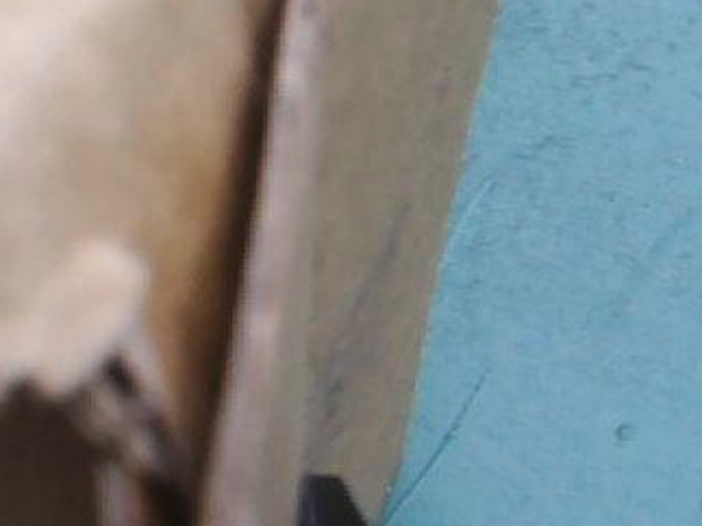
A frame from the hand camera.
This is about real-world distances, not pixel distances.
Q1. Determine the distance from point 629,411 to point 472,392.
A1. roughly 1.3 in

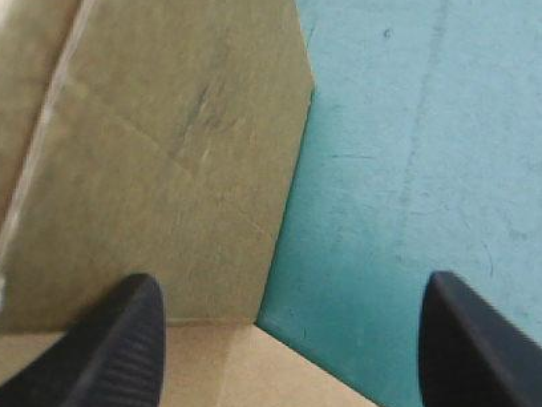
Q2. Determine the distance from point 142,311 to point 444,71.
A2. roughly 7.8 in

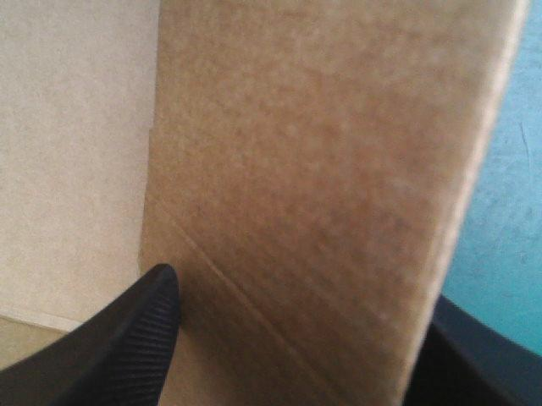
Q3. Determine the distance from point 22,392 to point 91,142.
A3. roughly 5.3 in

